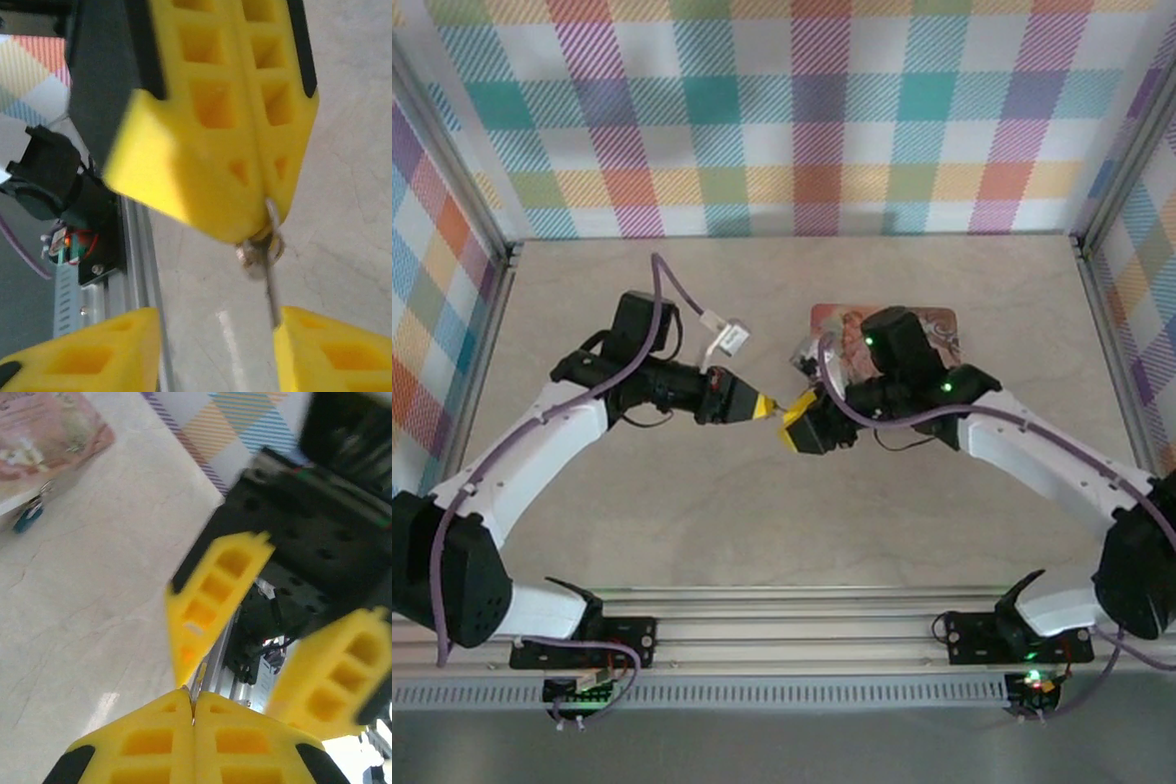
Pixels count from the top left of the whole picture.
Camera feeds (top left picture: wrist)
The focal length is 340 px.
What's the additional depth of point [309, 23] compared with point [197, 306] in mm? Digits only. 117
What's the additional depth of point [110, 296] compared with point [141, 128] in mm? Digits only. 342
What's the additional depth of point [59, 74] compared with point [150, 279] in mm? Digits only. 254
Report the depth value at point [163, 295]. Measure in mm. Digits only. 368
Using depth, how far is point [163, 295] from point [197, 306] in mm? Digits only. 46
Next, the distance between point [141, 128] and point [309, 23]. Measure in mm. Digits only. 482
